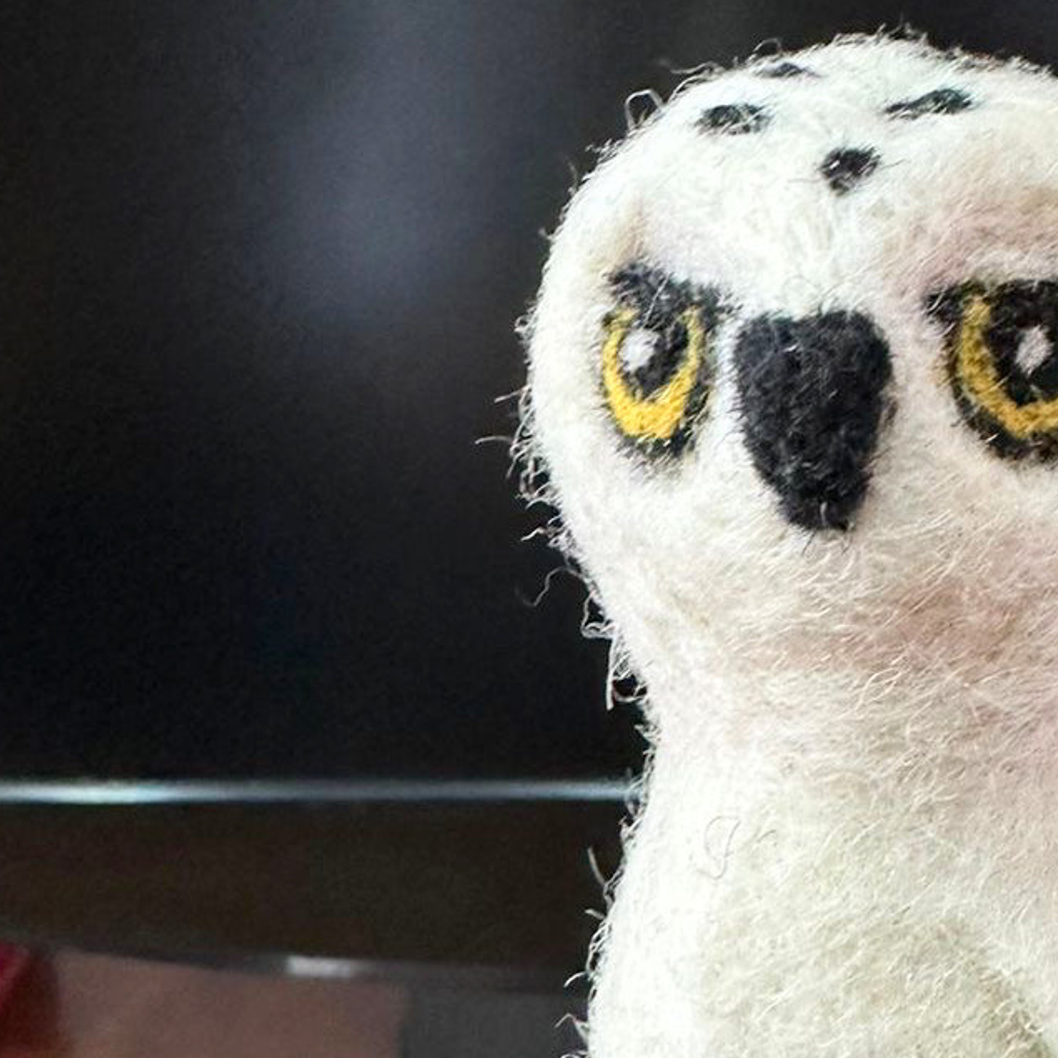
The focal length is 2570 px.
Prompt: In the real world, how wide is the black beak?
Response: Roughly 0.7 cm

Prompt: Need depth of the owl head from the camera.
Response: Roughly 12.6 cm

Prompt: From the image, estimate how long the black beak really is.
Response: Roughly 1.0 cm

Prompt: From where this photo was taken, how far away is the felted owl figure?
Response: Roughly 13.9 cm

